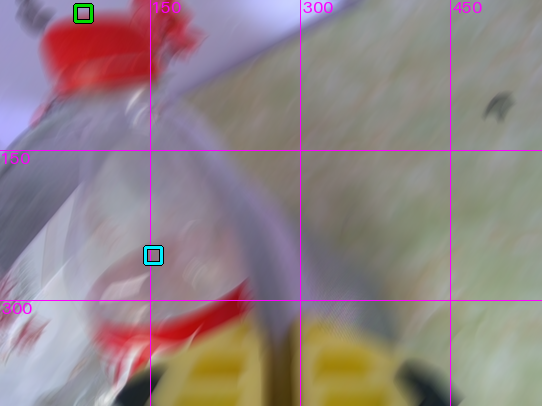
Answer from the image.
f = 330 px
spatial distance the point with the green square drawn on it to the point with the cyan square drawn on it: 51.7 cm
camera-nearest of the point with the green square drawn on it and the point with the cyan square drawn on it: The point with the cyan square drawn on it
